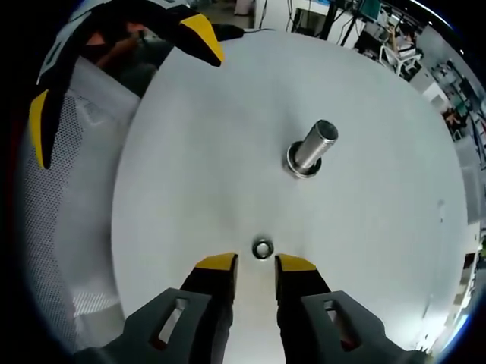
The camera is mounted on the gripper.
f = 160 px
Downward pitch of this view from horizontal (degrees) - 74°
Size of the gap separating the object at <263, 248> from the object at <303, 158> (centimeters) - 6 cm
